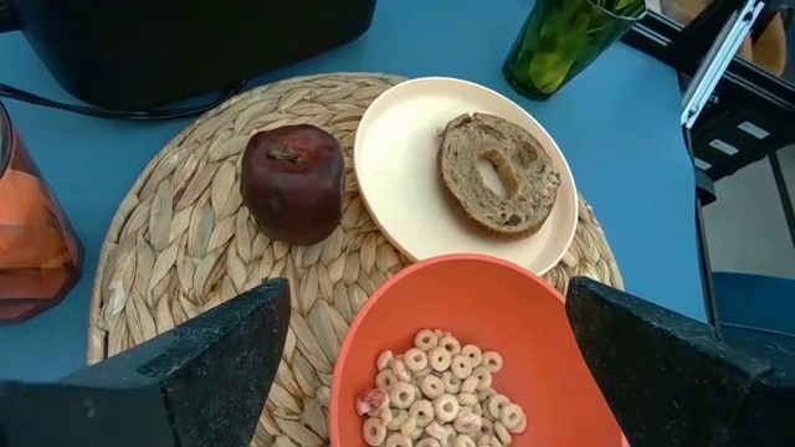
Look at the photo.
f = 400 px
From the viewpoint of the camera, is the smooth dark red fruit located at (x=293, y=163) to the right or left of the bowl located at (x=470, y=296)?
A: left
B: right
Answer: A
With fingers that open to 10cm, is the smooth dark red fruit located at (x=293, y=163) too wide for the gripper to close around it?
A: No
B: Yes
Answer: A
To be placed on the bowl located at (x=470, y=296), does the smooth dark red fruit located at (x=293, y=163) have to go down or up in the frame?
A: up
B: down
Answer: B
